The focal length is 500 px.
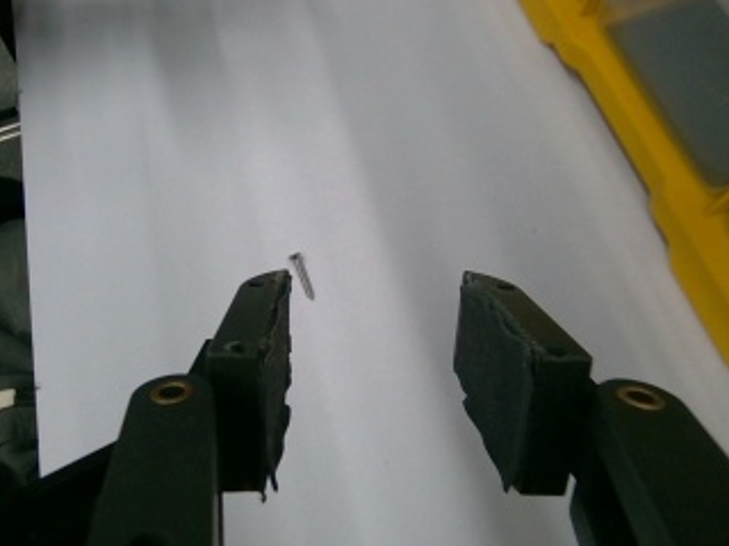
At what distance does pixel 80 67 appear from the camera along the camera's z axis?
0.310 meters

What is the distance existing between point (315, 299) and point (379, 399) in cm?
5.6

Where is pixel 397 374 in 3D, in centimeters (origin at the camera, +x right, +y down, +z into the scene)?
(1.4, 4.5, 22.1)

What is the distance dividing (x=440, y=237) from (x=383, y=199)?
36mm

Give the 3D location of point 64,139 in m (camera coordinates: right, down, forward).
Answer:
(-0.184, -0.082, 0.288)

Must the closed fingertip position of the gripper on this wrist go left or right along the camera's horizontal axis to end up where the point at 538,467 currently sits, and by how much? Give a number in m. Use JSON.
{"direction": "right", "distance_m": 0.026}

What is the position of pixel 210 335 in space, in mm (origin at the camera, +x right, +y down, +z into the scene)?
(-75, 30, 235)

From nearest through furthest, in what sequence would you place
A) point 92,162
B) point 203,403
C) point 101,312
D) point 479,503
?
point 203,403
point 479,503
point 101,312
point 92,162

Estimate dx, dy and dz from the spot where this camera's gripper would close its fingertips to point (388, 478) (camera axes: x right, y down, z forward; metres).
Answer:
(0.010, 0.077, 0.093)

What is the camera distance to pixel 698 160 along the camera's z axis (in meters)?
0.217

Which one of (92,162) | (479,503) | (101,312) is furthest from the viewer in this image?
(92,162)

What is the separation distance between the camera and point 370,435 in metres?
0.212

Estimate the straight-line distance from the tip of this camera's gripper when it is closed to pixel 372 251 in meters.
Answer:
0.134

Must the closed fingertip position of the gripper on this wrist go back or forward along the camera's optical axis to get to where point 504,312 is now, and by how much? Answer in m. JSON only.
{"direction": "back", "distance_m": 0.027}

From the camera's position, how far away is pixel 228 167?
27.1 centimetres

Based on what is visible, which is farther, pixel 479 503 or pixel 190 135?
pixel 190 135

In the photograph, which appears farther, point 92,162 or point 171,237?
point 92,162

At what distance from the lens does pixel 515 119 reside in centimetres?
26.7

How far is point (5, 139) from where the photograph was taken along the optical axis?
1.202 m

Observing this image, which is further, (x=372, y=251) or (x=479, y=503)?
(x=372, y=251)

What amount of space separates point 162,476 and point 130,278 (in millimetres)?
221

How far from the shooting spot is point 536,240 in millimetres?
240

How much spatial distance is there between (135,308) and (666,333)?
0.245 meters

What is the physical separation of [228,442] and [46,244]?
0.248 meters

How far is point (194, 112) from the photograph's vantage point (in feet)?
0.947

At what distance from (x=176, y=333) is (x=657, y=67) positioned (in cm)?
25.2

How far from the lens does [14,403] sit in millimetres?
307
